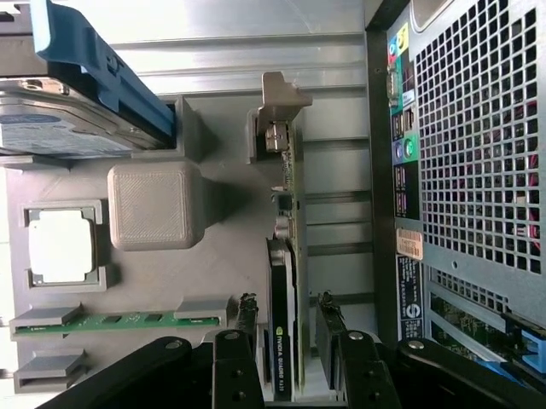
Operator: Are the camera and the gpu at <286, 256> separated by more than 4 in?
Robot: yep
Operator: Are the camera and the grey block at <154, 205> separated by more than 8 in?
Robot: nope
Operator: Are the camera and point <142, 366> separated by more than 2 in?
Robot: yep
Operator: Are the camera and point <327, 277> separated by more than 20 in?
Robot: nope
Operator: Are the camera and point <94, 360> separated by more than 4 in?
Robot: yep
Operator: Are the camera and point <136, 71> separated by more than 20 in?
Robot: nope
